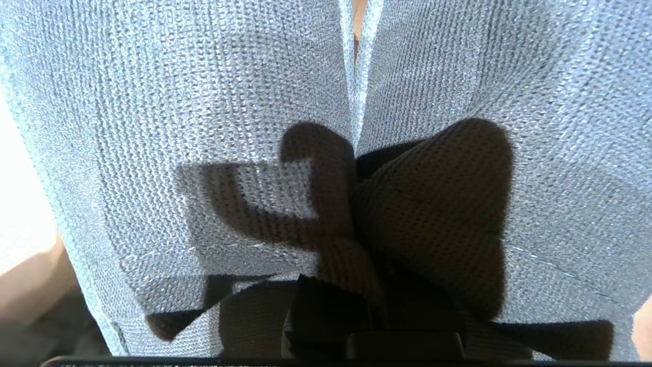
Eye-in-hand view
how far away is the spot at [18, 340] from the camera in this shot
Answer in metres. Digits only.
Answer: 0.526
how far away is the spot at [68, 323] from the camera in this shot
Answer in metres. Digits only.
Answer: 0.526
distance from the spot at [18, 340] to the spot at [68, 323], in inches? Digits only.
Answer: 3.3
